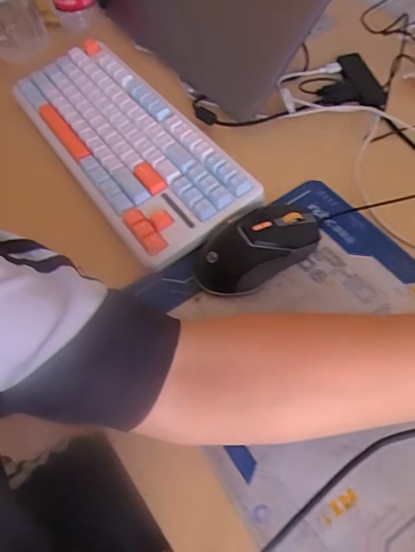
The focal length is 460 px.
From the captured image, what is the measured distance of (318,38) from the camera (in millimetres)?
646

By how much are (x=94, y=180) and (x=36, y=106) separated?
0.173m

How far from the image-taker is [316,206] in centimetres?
45.0

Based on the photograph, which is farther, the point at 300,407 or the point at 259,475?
the point at 259,475

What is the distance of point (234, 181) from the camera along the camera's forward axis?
432 mm

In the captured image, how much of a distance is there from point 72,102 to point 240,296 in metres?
0.336

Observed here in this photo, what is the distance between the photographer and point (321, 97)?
0.551m

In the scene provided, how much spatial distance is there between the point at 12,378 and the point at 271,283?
22.6 centimetres

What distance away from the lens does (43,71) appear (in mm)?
600

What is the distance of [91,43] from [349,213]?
1.409 feet

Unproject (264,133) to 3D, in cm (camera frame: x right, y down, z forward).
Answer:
(6.6, -16.5, 52.3)

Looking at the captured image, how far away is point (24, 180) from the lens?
1.934ft

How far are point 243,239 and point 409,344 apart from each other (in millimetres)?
173

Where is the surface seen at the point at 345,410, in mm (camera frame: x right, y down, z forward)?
(81, 79, 266)

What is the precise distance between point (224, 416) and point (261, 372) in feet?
0.125

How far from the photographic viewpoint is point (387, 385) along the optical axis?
0.848 ft

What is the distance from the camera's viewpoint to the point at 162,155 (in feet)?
1.553

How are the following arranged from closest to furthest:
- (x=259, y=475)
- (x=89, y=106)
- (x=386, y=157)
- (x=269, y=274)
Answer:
(x=259, y=475), (x=269, y=274), (x=386, y=157), (x=89, y=106)

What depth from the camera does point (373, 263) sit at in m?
0.407

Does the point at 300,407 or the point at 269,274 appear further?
the point at 269,274

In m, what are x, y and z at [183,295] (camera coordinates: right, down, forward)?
(-0.022, 0.018, 0.415)

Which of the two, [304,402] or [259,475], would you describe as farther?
[259,475]

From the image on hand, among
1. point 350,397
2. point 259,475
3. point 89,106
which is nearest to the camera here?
point 350,397
